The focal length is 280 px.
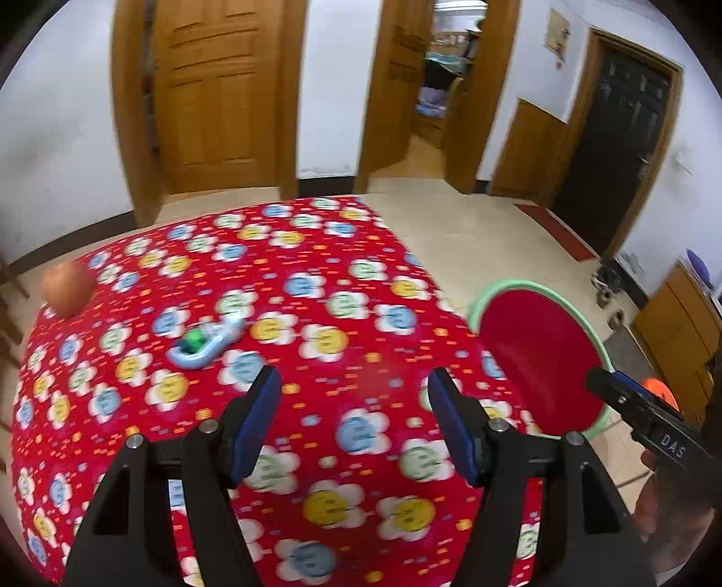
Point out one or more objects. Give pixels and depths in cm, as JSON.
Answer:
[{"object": "red flowered tablecloth", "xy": [342, 280], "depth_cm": 29.3}]

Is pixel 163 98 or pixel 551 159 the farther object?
pixel 551 159

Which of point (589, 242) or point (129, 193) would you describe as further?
point (589, 242)

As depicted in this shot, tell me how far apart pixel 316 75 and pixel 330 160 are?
1.665 ft

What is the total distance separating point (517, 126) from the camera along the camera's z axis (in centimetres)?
152.8

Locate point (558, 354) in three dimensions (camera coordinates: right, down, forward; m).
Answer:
(0.335, 0.093, 0.367)

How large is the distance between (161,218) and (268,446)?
166.9 centimetres

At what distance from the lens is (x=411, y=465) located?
0.558 ft

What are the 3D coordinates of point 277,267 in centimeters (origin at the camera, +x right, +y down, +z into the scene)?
(-8.8, -3.4, 29.5)

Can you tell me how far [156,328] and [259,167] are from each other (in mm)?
1553

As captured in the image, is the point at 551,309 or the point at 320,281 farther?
the point at 551,309

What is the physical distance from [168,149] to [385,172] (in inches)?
61.83

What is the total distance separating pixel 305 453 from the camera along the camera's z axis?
170mm

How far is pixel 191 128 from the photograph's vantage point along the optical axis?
1.193 meters

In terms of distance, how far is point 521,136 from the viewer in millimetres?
1602

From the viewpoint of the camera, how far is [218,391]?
0.190 m

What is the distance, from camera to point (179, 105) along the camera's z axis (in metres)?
1.065

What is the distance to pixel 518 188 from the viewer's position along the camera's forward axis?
80.03 inches
